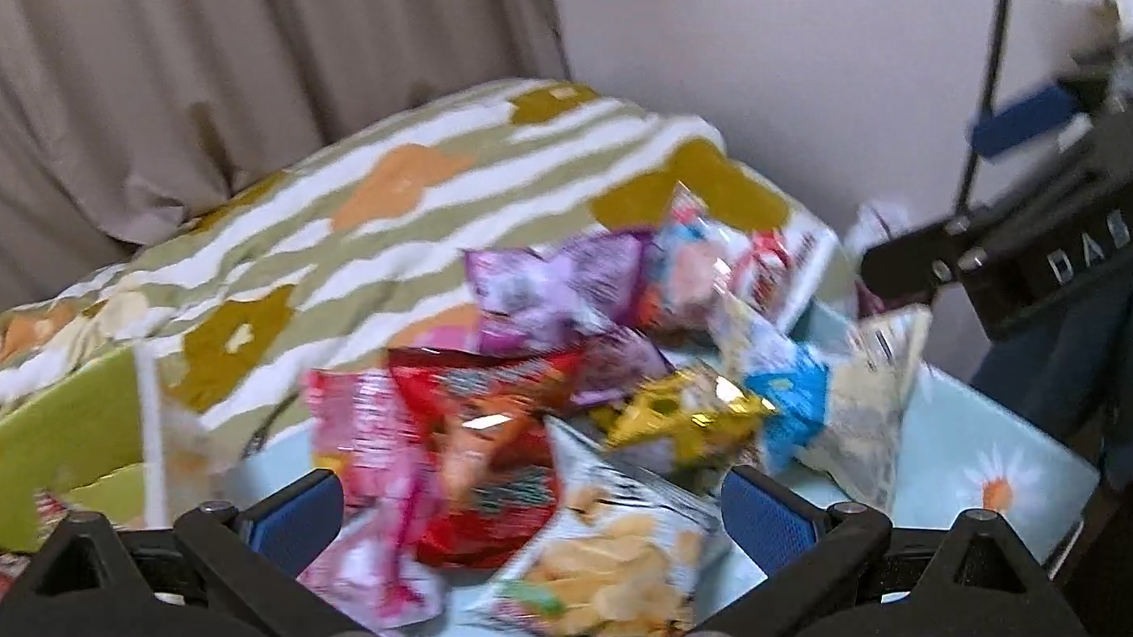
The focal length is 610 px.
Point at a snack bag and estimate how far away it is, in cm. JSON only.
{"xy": [540, 303], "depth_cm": 35.7}
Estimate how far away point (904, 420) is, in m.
0.287
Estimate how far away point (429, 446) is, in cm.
30.8
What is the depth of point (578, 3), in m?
1.277
